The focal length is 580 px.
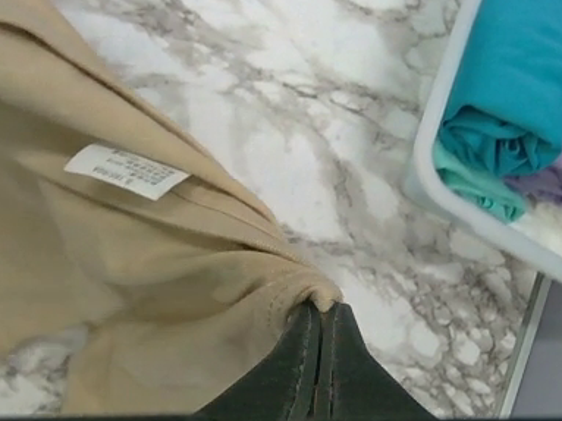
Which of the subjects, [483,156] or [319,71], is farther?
[319,71]

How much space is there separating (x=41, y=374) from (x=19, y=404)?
22 millimetres

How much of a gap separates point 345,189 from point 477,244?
0.134 m

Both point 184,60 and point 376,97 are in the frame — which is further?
point 376,97

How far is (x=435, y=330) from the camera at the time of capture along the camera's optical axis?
18.72 inches

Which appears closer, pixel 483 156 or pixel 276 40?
pixel 483 156

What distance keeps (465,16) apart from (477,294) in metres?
0.233

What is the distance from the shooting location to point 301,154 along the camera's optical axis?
475mm

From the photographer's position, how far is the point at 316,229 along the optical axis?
466mm

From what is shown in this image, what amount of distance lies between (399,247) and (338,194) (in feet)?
0.228

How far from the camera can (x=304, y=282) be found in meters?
0.146

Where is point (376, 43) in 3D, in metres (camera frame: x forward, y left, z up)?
(0.515, -0.086, 0.149)

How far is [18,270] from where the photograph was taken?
0.360m

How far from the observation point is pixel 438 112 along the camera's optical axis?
0.391 metres

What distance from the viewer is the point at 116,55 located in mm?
451

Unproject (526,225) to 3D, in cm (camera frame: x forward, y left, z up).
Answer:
(49.1, -21.8, -1.3)

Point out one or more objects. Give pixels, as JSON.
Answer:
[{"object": "label", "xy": [129, 169]}]

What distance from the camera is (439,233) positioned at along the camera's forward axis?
0.495m
